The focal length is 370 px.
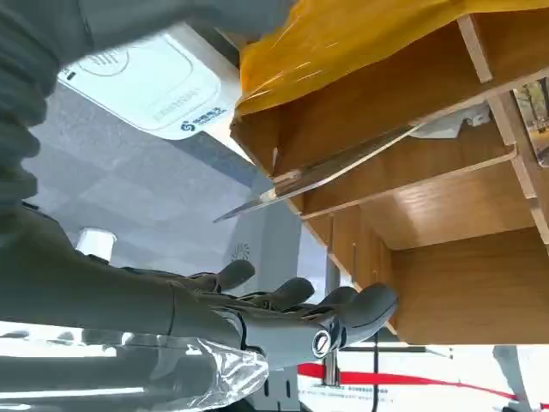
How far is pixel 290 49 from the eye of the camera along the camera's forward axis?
0.505 feet

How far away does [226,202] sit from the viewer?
203.3 centimetres

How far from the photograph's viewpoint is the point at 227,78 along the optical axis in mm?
197

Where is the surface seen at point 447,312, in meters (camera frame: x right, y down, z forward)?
(0.099, 0.061, 0.209)

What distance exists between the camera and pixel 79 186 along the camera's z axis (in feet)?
6.688

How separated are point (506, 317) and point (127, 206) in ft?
7.371

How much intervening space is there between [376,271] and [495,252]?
2.65 inches

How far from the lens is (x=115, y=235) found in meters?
2.662

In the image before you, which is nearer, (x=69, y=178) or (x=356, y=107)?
(x=356, y=107)

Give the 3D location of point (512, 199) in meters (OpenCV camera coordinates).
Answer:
(0.124, -0.003, 0.189)

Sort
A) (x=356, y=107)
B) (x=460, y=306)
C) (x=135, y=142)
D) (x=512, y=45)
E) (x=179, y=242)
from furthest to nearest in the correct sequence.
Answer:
(x=179, y=242)
(x=135, y=142)
(x=460, y=306)
(x=356, y=107)
(x=512, y=45)

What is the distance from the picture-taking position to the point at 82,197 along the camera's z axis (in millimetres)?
2168

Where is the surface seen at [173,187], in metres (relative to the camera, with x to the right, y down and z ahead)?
(-0.523, -0.095, 1.945)

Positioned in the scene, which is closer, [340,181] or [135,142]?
[340,181]

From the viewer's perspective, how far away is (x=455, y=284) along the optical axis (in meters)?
0.213

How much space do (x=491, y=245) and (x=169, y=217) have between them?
87.88 inches

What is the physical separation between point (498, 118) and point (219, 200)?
1942 mm

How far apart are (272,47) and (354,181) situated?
0.071 m

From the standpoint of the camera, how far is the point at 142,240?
2.712 metres

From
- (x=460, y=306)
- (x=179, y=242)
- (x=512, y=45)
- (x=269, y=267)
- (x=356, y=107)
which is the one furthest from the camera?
(x=179, y=242)

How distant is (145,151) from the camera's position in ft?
5.460

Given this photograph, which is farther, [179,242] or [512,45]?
[179,242]

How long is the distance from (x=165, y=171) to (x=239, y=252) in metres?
0.725
